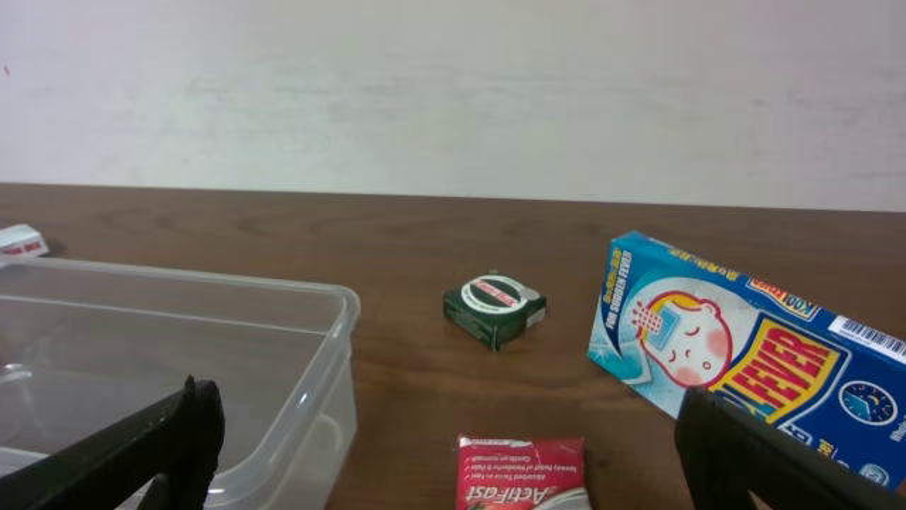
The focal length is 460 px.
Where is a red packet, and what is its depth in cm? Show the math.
Pixel: (520, 475)
Edges: (459, 473), (582, 473)
Span in the image = 582 - 459 = 123 px
Physical span: about 6.2 cm
Depth = focal length * physical span / span in the image = 460 * 6.2 / 123 = 23.2 cm
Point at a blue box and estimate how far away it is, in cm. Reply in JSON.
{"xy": [700, 326], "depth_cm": 27.1}
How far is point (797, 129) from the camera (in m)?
0.532
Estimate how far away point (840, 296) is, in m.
0.415
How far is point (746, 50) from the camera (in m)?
0.499
